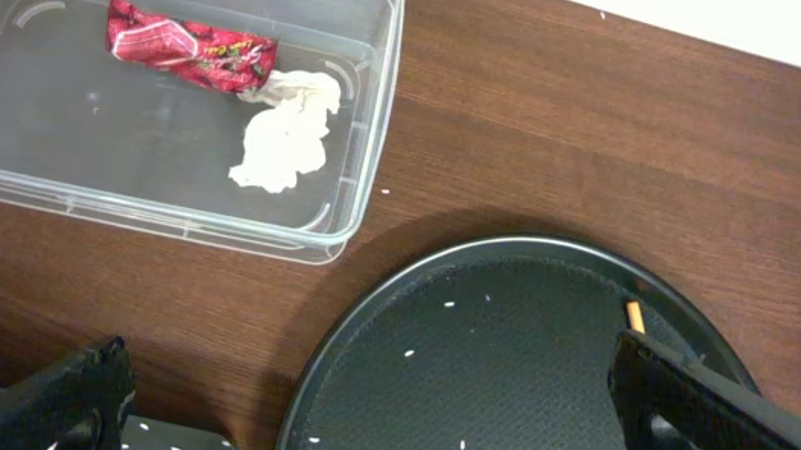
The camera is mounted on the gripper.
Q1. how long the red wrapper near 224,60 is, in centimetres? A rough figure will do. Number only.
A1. 13

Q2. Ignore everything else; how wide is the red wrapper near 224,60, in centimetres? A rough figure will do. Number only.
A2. 4

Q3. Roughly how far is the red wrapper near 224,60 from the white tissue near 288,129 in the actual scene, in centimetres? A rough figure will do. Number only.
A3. 8

